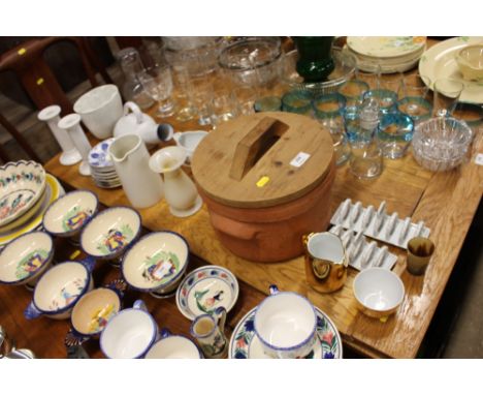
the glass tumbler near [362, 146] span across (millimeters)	52
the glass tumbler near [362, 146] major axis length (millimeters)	144
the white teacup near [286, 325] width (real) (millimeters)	95
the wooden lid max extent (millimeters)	232
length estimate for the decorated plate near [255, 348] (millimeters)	169
